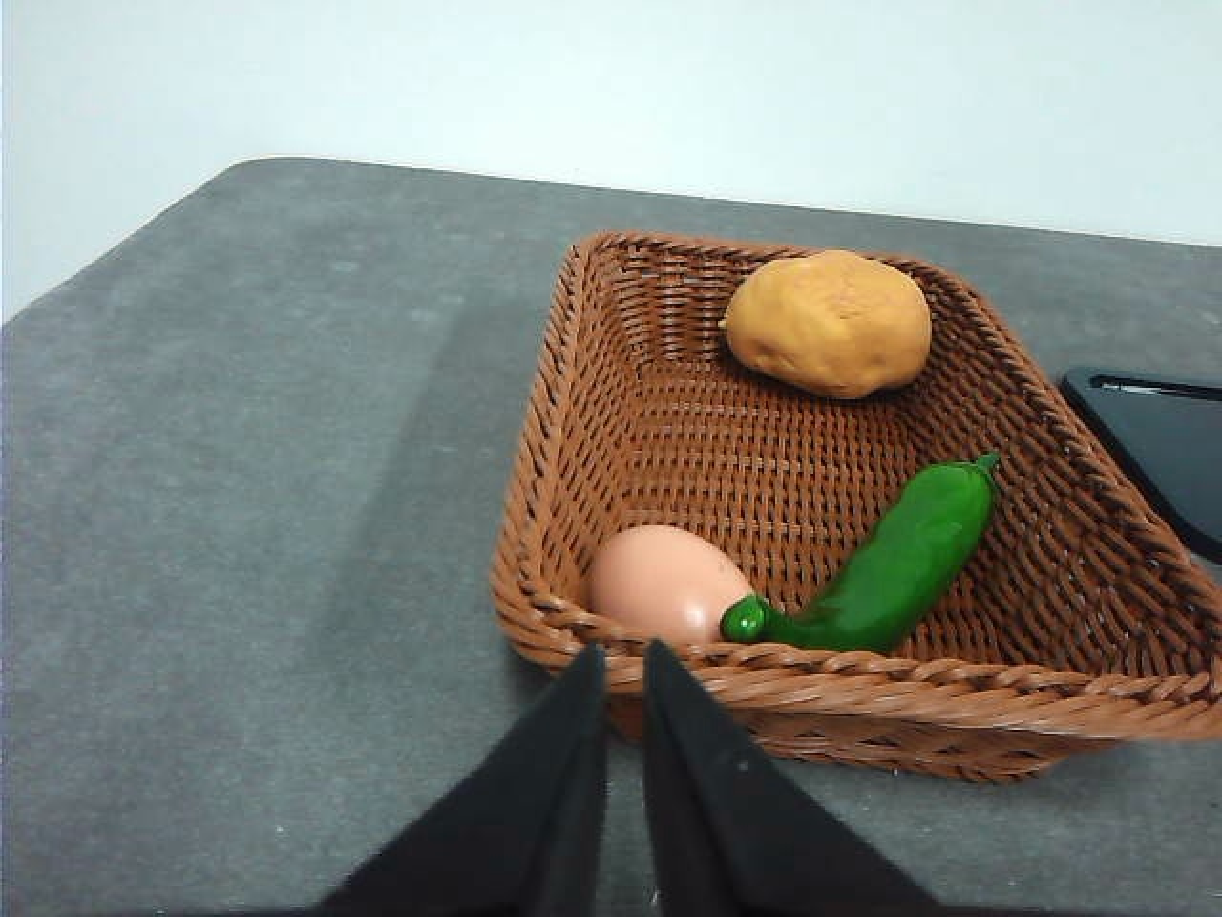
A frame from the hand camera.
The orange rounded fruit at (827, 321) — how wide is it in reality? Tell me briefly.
6.5 cm, roughly.

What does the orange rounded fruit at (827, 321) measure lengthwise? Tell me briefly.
Roughly 9.1 cm at its longest.

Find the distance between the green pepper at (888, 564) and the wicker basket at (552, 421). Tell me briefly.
Best guess: 11.7 cm.

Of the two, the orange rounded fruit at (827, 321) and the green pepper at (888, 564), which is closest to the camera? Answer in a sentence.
Pretty sure it's the green pepper.

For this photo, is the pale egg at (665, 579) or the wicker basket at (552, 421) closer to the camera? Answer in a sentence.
The pale egg is nearer the lens.

